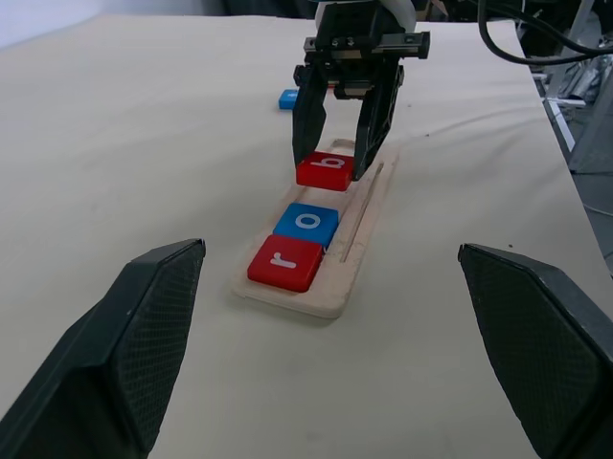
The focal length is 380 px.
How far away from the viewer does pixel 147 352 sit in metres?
0.065

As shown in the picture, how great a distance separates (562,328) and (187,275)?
2.95 inches

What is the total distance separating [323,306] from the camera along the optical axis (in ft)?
0.527

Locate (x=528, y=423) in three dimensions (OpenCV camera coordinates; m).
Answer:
(0.043, 0.037, 0.072)

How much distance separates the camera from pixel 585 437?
0.195 ft

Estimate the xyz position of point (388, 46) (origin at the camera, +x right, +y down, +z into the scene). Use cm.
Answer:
(4.3, -9.7, 19.4)

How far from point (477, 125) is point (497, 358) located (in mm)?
276

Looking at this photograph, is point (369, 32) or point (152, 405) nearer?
point (152, 405)

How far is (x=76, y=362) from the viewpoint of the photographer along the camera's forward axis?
55 millimetres

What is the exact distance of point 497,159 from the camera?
0.269m

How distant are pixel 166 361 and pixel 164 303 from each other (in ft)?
0.037

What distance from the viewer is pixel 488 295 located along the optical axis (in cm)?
8.7

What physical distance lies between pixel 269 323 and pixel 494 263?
4.07 inches

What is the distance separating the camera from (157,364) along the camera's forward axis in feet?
0.226

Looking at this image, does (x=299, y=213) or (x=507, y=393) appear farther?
(x=299, y=213)

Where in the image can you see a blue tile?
[289,99]

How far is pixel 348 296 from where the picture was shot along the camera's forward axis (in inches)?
6.59

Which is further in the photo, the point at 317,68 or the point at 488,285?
the point at 317,68
